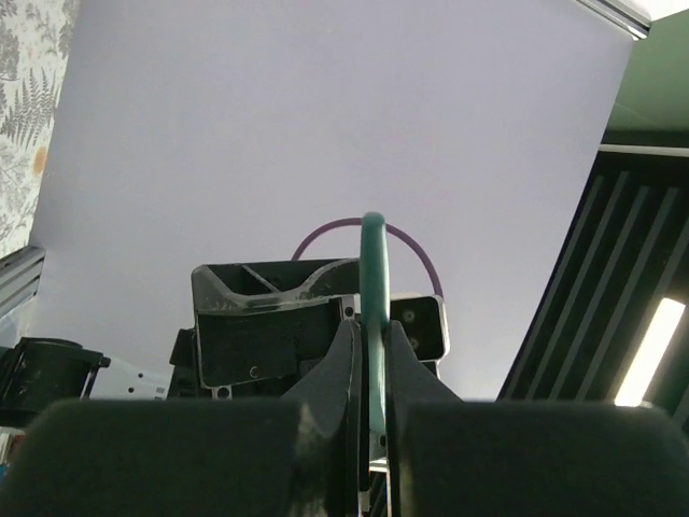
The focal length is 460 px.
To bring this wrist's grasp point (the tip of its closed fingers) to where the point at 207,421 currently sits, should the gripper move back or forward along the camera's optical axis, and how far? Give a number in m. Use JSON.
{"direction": "back", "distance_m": 0.115}

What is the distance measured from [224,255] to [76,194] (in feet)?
0.80

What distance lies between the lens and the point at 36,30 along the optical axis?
0.54m

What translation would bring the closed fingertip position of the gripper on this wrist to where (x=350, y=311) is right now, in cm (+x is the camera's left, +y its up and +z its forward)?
(0.6, -1.1, 12.4)

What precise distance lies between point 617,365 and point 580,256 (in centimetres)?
81.9

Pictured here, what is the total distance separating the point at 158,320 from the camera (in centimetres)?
84.7

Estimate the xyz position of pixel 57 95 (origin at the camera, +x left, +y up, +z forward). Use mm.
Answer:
(385, 220, 652)

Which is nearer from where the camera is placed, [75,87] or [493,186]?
[75,87]

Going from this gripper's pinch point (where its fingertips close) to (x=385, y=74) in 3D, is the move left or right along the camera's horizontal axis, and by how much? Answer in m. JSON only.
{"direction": "right", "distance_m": 0.065}

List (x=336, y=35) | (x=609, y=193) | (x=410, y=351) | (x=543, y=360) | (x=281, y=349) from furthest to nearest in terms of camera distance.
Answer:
1. (x=543, y=360)
2. (x=609, y=193)
3. (x=336, y=35)
4. (x=281, y=349)
5. (x=410, y=351)

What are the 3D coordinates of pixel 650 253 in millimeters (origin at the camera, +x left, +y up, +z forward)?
(-2059, 34, 2938)

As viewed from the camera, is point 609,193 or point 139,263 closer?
point 139,263

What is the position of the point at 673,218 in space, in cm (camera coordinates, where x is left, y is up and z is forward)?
(-217.9, 26.9, 288.2)

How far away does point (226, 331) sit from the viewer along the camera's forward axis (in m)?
0.24

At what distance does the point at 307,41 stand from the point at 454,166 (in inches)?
13.83

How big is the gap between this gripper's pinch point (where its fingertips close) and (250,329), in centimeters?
11.6

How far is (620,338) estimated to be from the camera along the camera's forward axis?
3022mm

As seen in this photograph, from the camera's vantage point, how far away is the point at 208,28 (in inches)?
29.17

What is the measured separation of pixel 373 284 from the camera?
12.6 cm

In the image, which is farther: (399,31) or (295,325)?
(399,31)

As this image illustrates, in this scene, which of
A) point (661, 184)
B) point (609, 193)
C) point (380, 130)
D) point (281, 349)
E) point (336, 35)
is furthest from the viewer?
point (609, 193)

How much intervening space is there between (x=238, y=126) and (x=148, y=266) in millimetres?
284

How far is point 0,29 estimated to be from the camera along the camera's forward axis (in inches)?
18.33

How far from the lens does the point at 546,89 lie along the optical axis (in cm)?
89.6

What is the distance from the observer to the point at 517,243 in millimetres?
975

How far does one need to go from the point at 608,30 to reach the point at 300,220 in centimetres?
72.6

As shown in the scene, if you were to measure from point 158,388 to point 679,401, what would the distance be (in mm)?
3220
